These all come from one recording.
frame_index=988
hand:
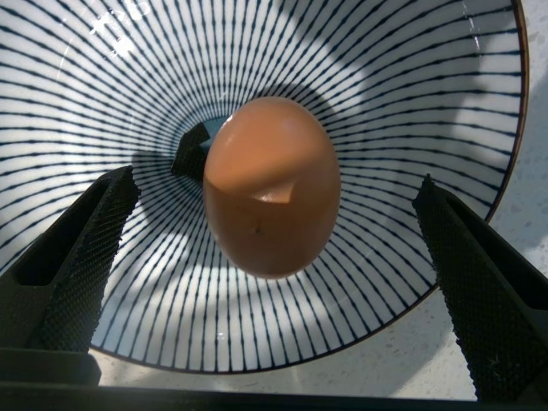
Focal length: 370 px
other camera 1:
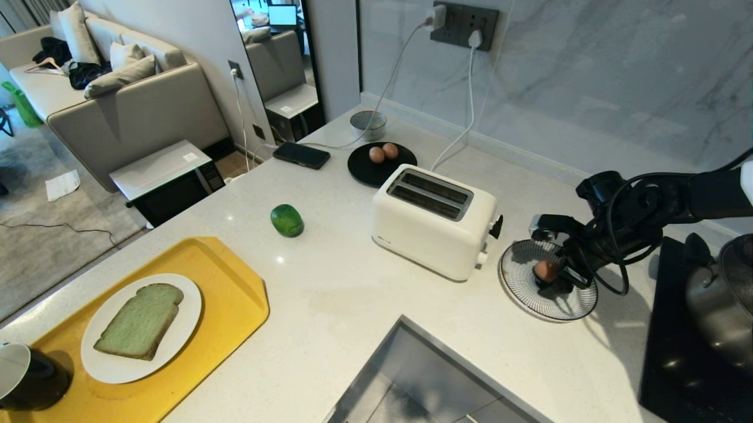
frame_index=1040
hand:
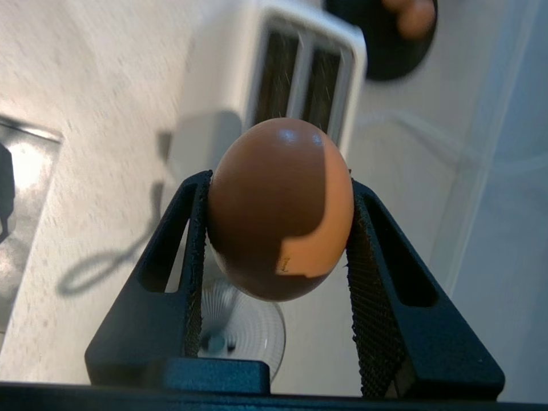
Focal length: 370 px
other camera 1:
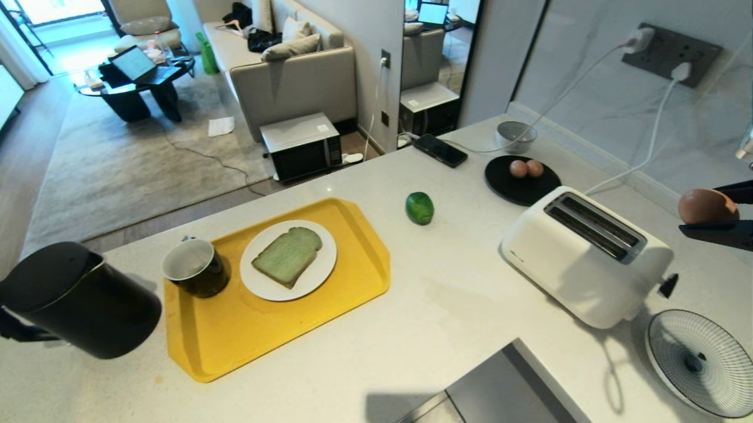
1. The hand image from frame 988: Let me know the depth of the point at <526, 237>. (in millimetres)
179 mm
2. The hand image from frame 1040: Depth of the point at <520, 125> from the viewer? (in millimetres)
611 mm
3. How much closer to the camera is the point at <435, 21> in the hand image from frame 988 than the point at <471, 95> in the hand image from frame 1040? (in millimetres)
538 mm
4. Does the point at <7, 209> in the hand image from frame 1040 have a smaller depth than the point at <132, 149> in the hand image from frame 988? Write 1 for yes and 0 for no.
0
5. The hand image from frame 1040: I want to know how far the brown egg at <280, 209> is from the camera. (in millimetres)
98 mm
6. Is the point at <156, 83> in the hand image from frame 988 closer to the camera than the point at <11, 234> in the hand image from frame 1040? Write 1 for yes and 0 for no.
1
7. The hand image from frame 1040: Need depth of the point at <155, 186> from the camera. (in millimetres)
403 mm
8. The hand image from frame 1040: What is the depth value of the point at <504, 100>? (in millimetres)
639 mm
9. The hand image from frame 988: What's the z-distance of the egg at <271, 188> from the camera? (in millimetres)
110 mm
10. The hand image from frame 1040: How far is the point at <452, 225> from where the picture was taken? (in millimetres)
645 mm
